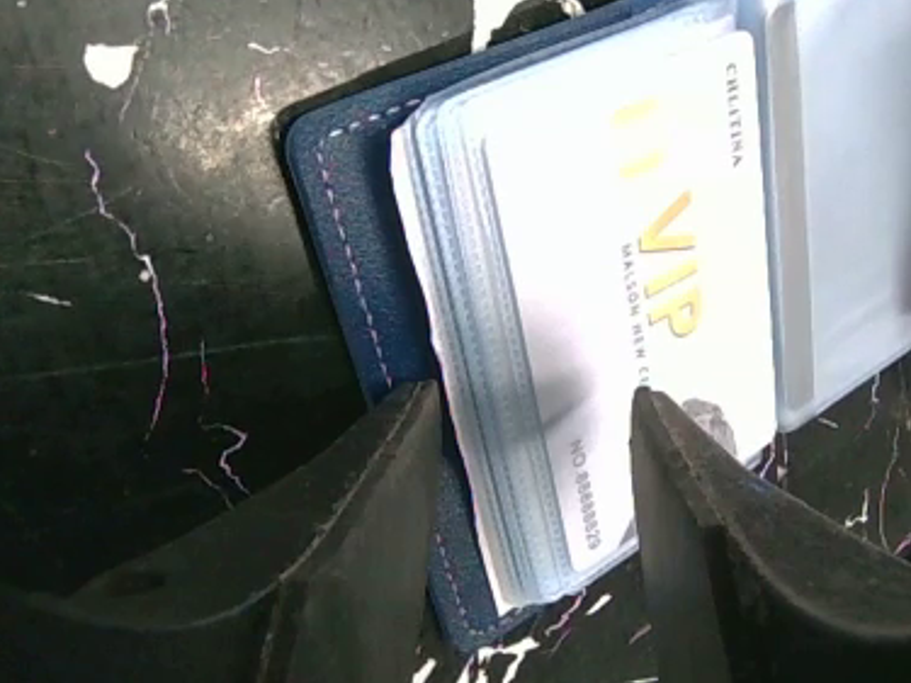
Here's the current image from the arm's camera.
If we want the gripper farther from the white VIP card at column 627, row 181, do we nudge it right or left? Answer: left
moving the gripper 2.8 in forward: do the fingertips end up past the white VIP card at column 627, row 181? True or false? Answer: true
